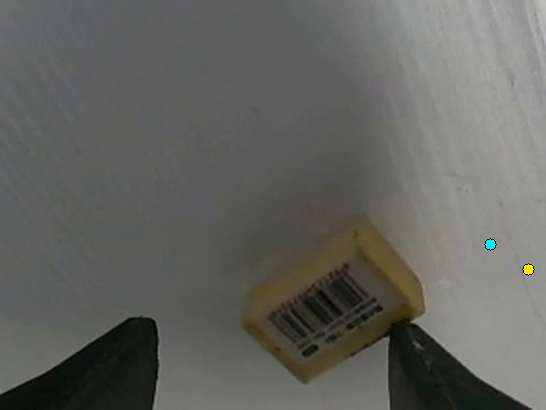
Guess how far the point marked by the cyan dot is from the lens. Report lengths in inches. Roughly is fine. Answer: It's about 6 inches away.
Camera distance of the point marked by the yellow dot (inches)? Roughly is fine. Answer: Estimated at 6 inches.
